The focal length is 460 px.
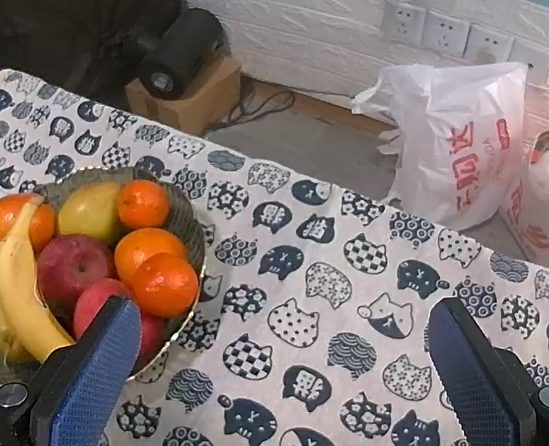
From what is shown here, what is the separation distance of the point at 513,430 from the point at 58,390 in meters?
0.085

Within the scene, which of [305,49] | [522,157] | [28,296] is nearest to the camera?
[28,296]

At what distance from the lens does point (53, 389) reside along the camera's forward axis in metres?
0.079

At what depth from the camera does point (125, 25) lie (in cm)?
91.1

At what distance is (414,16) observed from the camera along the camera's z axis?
78.0 centimetres

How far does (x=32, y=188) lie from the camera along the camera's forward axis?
505 mm

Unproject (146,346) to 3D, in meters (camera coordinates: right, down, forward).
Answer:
(-0.097, 0.095, 0.332)

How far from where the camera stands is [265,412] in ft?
1.078

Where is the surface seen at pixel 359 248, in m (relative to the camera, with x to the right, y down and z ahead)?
(0.078, 0.024, 0.412)

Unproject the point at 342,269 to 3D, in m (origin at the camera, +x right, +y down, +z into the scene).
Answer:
(0.060, 0.042, 0.400)

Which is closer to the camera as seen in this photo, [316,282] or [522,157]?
[316,282]

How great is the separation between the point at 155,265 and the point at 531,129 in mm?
768

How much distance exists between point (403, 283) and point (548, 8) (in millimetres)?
599

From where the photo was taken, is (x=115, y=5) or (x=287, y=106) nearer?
(x=115, y=5)

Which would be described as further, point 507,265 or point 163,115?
point 163,115

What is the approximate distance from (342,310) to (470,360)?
11.51 inches

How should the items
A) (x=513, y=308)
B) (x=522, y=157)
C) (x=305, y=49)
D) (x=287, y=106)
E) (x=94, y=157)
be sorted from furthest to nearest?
(x=287, y=106) → (x=305, y=49) → (x=522, y=157) → (x=94, y=157) → (x=513, y=308)

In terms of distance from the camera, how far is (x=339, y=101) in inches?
40.76

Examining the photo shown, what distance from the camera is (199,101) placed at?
3.266 ft

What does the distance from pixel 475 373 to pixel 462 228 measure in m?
0.834

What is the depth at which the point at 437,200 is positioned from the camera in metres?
0.784

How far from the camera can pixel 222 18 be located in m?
1.021

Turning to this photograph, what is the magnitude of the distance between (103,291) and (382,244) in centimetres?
24.7
